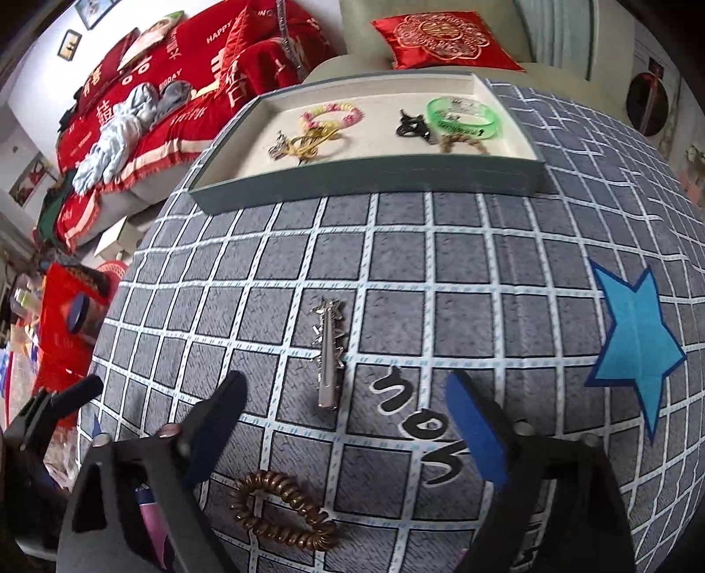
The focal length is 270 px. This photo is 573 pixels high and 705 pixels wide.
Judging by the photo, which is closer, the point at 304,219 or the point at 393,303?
the point at 393,303

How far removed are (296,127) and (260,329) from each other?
0.24 metres

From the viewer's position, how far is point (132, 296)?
0.21 metres

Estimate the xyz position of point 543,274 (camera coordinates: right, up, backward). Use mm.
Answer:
(123, 17, -135)

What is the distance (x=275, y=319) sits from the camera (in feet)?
0.53

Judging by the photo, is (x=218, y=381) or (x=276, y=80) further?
(x=276, y=80)

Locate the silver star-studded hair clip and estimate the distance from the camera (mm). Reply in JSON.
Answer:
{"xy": [328, 353], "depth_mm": 140}

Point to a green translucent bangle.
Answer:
(463, 117)

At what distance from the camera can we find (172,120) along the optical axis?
788mm

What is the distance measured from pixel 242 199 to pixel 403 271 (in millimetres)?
148

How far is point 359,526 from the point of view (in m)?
0.10

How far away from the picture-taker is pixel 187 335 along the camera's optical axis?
17.3 centimetres

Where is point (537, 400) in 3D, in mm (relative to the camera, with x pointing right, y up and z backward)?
(100, -51, -108)

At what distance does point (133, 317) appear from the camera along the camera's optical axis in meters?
0.20

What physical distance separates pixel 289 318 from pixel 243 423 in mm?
69

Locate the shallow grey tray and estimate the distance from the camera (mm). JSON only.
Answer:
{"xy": [366, 181], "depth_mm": 180}

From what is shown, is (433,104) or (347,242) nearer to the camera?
(347,242)

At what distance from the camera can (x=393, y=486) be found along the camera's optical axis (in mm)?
108

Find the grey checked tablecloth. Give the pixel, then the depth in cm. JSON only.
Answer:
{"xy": [441, 247], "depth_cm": 15.8}

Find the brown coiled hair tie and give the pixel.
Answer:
(282, 511)

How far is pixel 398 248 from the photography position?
164mm

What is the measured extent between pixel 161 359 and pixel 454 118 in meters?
0.33
